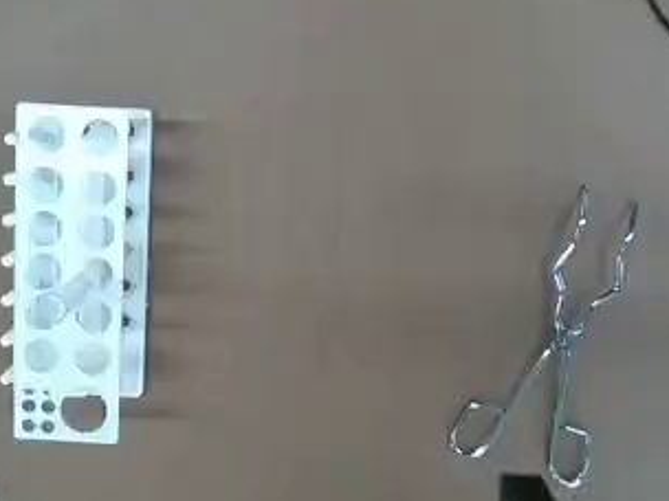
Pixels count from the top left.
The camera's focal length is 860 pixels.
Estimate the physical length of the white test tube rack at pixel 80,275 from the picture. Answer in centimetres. I'd put the white test tube rack at pixel 80,275 at 21.9 cm.
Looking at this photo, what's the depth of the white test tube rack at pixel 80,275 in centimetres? Close to 55.1 cm.
